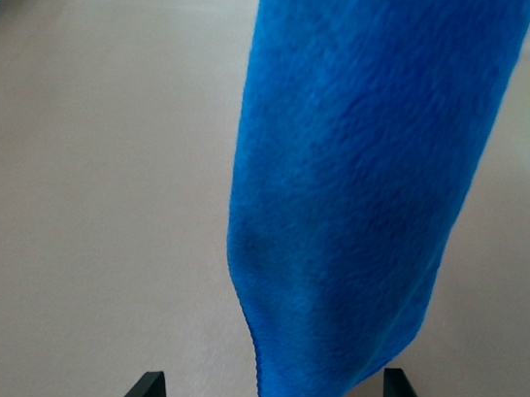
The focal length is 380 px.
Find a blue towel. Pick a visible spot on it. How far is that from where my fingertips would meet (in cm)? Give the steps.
Where the fingertips would meet: at (276, 378), depth ≈ 16.4 cm
Blue towel: at (373, 95), depth ≈ 8.7 cm
Forward = object depth - fingertip depth = 8.7 - 16.4 = -7.7 cm
Right of the fingertips ≈ 2.7 cm
Down from the fingertips ≈ -9.5 cm
Total distance = √(forward² + right² + down²) = √((-7.7)² + 2.7² + (-9.5)²) = 12.5 cm
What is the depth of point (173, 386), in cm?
25.1
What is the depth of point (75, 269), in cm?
30.4
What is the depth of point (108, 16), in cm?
61.5
